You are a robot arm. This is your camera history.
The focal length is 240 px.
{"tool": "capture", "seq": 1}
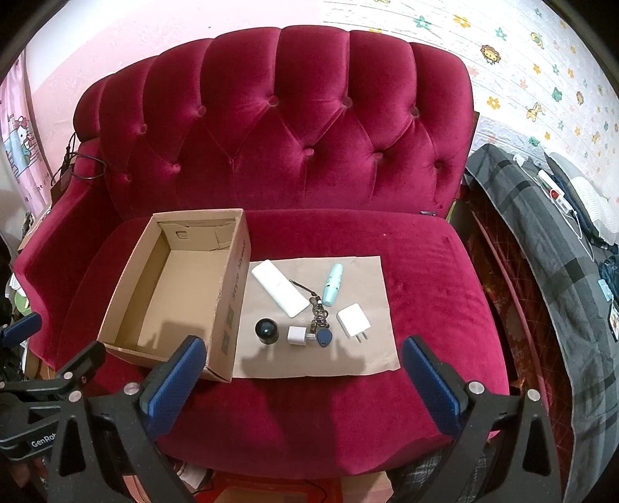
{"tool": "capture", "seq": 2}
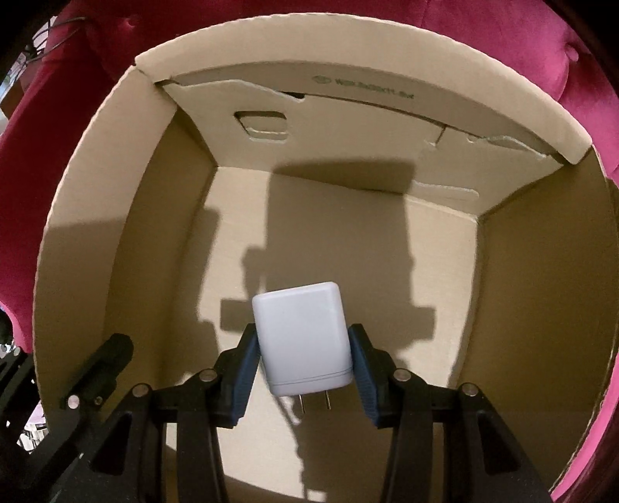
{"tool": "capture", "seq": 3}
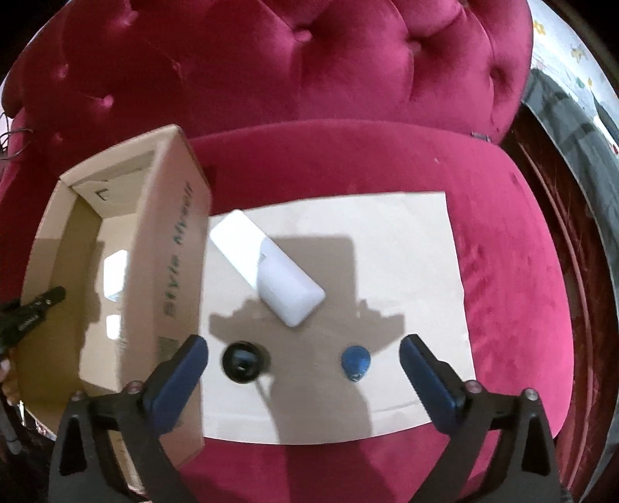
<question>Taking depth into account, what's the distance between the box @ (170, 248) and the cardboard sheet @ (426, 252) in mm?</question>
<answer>251 mm</answer>
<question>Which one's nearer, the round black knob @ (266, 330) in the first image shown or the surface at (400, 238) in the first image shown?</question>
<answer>The round black knob @ (266, 330) in the first image shown</answer>
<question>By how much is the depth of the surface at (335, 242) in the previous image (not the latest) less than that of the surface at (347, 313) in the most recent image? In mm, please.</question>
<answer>72 mm</answer>
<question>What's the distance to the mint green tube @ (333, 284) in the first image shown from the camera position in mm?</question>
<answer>447 mm</answer>
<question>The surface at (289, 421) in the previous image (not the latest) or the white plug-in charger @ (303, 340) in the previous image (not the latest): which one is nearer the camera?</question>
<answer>The white plug-in charger @ (303, 340) in the previous image (not the latest)</answer>
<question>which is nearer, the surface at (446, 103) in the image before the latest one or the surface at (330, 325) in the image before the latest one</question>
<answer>The surface at (446, 103) in the image before the latest one</answer>
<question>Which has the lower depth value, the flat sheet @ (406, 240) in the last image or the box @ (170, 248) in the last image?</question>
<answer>The box</answer>
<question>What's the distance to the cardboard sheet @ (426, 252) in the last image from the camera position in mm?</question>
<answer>235 mm</answer>
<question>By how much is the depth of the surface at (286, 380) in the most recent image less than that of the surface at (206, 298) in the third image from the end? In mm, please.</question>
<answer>241 mm</answer>
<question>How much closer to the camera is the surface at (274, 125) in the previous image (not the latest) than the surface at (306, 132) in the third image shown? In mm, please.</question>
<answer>206 mm</answer>
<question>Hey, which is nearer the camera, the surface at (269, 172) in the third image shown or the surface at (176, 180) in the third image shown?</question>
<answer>The surface at (176, 180) in the third image shown</answer>
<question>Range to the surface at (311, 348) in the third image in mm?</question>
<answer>213 mm</answer>
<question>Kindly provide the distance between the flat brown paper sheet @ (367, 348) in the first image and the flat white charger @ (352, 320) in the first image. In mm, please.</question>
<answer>58 mm</answer>
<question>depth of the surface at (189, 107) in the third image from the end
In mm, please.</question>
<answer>452 mm</answer>
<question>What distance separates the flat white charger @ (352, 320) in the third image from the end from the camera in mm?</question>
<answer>405 mm</answer>
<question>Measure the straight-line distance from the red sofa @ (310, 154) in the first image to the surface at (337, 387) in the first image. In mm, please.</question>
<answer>518 mm</answer>
